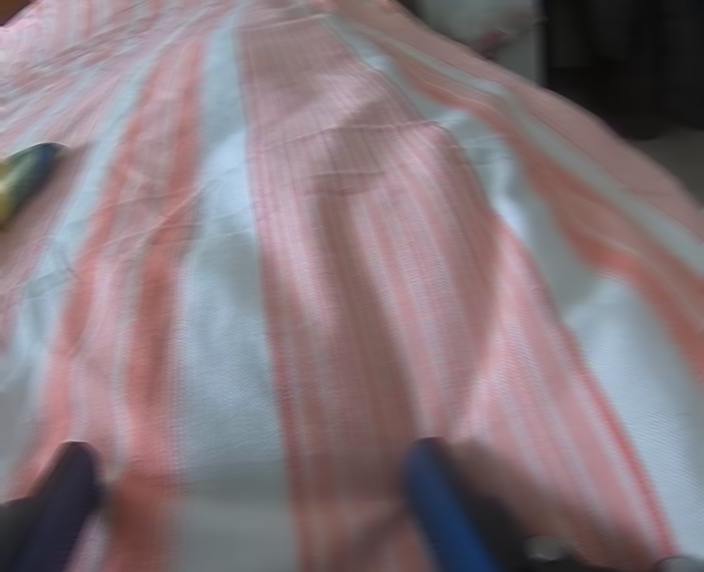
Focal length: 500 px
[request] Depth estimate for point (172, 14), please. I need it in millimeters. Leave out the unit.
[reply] 917
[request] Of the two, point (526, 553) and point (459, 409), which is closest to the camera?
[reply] point (526, 553)
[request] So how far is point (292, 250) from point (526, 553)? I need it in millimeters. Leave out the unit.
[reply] 111
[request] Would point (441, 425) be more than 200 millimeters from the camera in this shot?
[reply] nope
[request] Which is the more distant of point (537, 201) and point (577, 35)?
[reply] point (577, 35)
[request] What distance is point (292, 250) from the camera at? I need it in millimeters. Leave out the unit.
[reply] 154
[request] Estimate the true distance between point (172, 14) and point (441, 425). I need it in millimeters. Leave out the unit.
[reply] 1088
